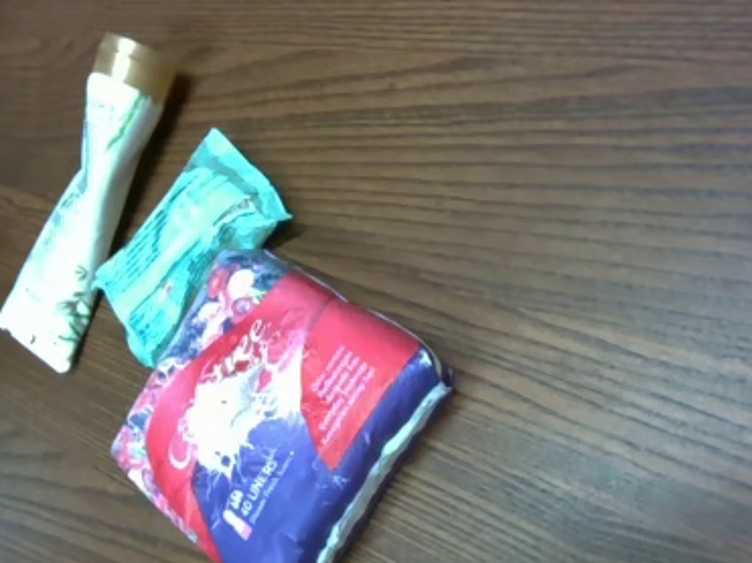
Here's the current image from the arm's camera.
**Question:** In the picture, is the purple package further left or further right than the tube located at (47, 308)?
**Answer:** right

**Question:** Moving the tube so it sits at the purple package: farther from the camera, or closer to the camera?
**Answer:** closer

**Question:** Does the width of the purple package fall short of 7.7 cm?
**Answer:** no

